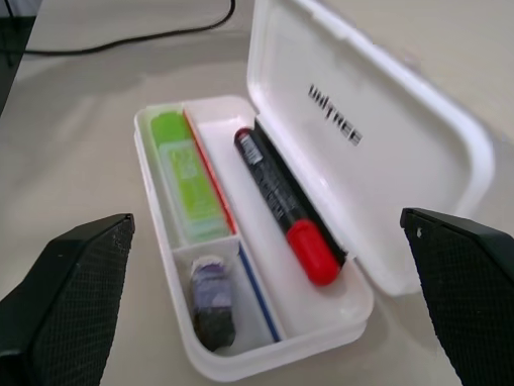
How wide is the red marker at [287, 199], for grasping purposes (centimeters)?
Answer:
1.5 cm
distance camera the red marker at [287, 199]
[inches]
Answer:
8.1 in
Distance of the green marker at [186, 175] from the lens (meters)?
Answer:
0.225 m
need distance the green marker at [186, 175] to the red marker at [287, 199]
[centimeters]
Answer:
5.9 cm
